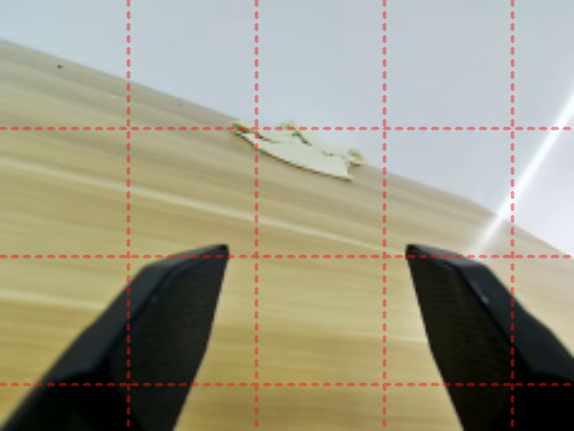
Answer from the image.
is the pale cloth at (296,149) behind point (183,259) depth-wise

yes

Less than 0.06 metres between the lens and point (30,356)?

no

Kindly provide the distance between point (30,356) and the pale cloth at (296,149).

0.508 metres

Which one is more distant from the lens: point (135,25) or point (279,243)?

point (135,25)

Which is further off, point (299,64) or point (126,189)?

point (299,64)

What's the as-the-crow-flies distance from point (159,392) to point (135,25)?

0.651 metres

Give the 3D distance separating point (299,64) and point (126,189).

0.475 metres

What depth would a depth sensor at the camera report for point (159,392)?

0.060 metres

